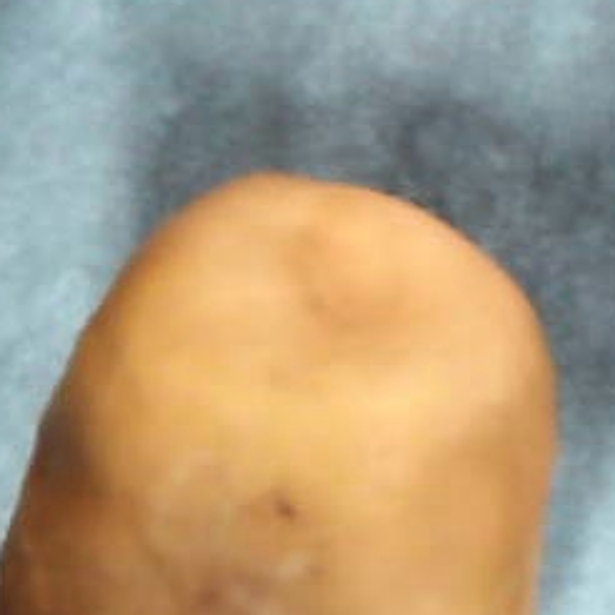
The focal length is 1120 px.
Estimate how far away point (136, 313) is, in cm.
10.7
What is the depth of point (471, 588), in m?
0.100
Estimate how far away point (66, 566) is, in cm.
10.3
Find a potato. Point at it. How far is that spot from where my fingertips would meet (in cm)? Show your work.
Where the fingertips would meet: pixel (388, 539), depth ≈ 13.4 cm
Potato: pixel (266, 588), depth ≈ 9.6 cm
Forward = object depth - fingertip depth = 9.6 - 13.4 = -3.8 cm
Right of the fingertips ≈ -1.0 cm
Down from the fingertips ≈ -0.3 cm
Total distance = sqrt(forward^2 + right^2 + down^2) = sqrt((-3.8)^2 + (-1.0)^2 + (-0.3)^2) = 3.9 cm
